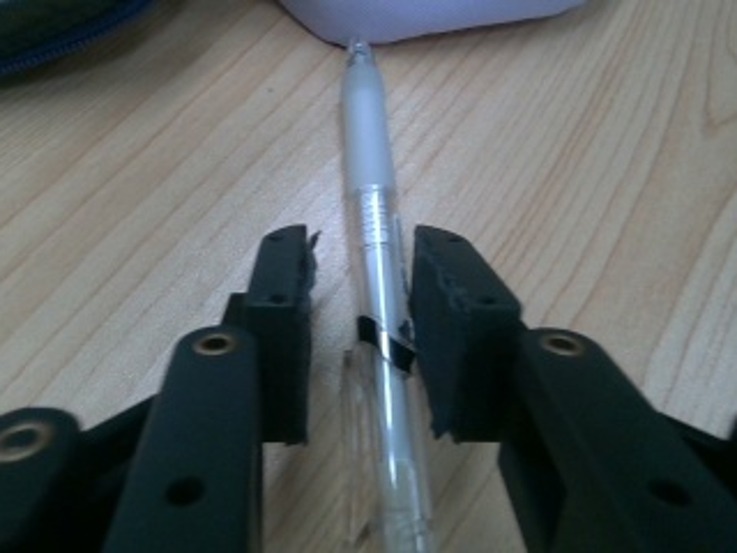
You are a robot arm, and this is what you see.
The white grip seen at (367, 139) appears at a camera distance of 12.5 centimetres.
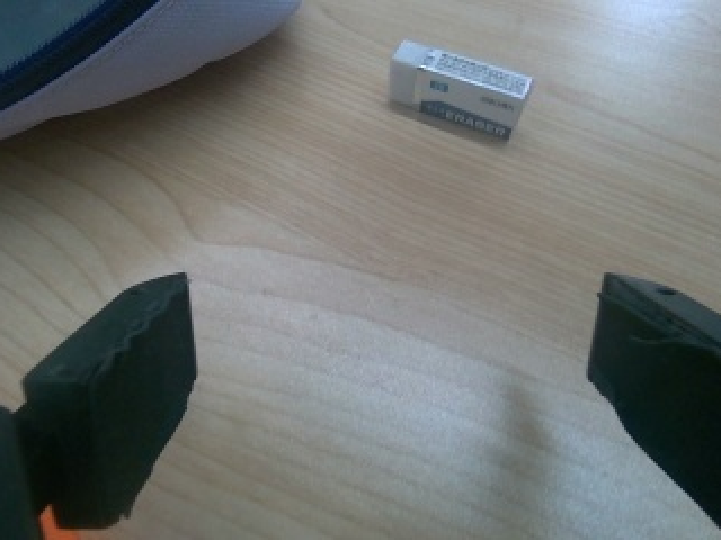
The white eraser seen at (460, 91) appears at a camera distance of 15.1 centimetres.
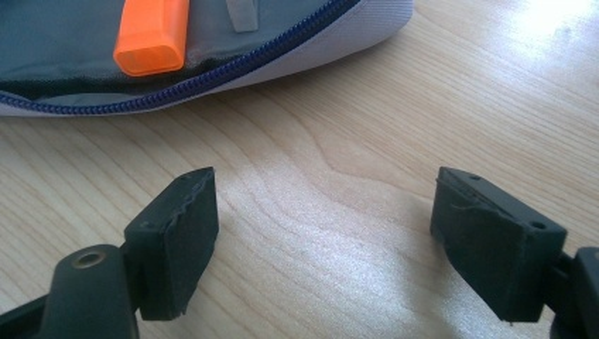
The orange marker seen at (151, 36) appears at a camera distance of 10.9 centimetres.
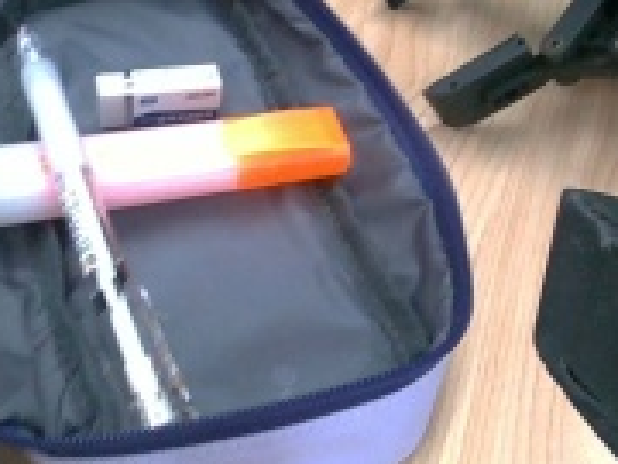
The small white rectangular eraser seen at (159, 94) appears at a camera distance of 25.2 centimetres.
